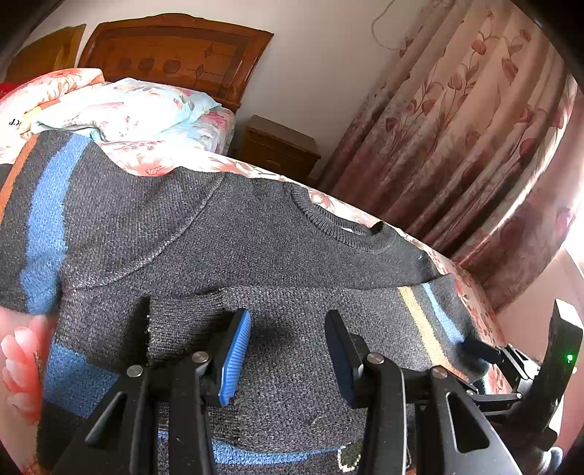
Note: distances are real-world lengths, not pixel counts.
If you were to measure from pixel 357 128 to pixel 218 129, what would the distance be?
2.750ft

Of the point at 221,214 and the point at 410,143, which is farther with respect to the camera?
the point at 410,143

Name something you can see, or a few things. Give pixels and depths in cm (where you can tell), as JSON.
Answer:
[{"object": "folded sleeve", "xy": [365, 322], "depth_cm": 15.0}, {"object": "floral curtain", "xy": [475, 128]}, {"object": "wooden headboard", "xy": [175, 51]}, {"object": "dark grey knitted sweater", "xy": [256, 234], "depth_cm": 16.3}, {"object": "nightstand", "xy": [277, 150], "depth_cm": 119.8}, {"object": "bunched floral quilt", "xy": [120, 110], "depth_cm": 41.3}]

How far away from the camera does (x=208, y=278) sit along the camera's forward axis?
0.401 ft

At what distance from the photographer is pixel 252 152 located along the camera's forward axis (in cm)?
120.2

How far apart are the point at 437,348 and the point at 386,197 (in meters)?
0.799

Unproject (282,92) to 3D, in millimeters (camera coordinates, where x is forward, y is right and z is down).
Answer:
(1210, -35, -1069)

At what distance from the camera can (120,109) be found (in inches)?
16.36

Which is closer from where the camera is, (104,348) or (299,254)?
(104,348)

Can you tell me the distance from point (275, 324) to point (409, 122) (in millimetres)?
1061

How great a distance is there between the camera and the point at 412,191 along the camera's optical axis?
2.261 feet

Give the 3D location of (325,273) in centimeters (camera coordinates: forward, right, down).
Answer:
(17.0, 2.9, 1.4)

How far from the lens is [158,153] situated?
0.213 metres

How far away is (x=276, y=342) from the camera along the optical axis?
0.366ft

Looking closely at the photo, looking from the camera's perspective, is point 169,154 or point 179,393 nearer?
point 179,393

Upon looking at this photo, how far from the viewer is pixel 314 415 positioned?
0.093 meters

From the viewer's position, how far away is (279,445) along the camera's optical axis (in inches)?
3.02

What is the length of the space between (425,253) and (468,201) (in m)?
0.331
